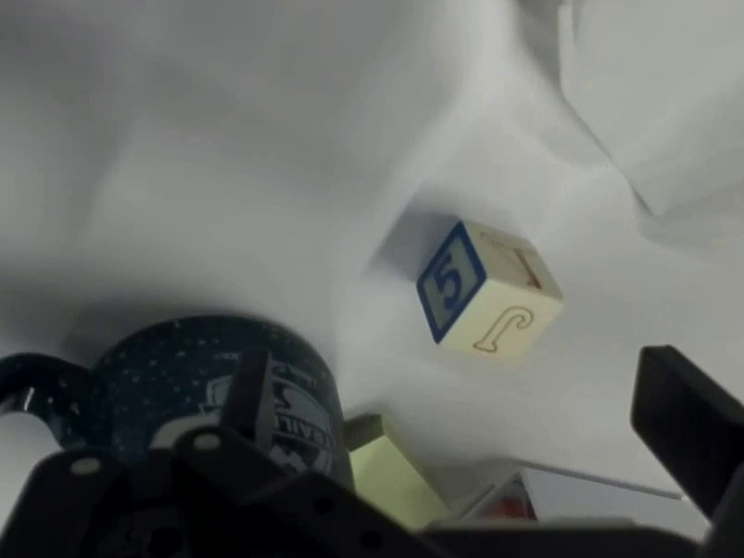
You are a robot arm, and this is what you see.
how wide is the cube seen at [488, 290], more than 0.11 meters? -> No
Please compute the straight-line distance between the cube seen at [488, 290] and the mug seen at [159, 378]. -> ~0.10 meters
